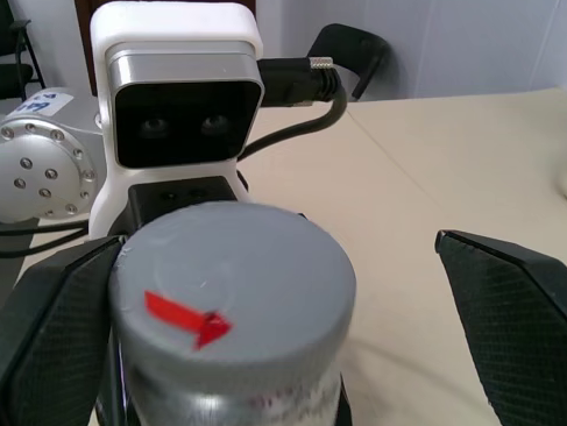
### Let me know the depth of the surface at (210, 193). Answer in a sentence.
The surface at (210, 193) appears at a camera distance of 0.154 meters.

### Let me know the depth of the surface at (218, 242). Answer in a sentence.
The surface at (218, 242) appears at a camera distance of 0.093 meters.

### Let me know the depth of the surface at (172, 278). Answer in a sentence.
The surface at (172, 278) appears at a camera distance of 0.084 meters.

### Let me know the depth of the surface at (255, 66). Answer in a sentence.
The surface at (255, 66) appears at a camera distance of 0.126 meters.

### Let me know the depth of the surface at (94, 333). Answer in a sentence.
The surface at (94, 333) appears at a camera distance of 0.076 meters.

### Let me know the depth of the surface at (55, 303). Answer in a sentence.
The surface at (55, 303) appears at a camera distance of 0.064 meters.

